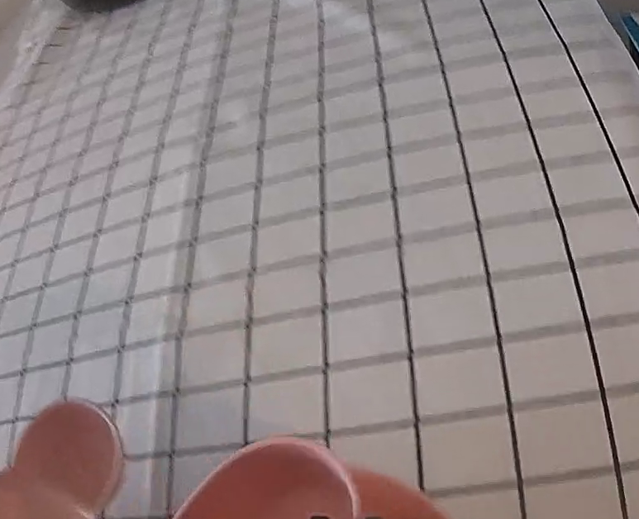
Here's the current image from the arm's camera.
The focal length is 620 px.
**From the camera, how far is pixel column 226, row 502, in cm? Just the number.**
15.9

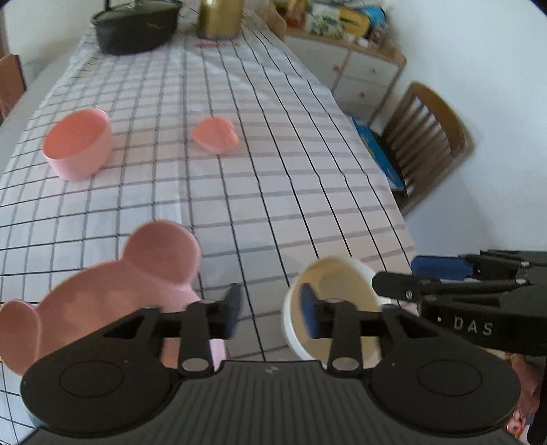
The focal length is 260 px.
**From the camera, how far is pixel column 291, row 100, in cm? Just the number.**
48.6

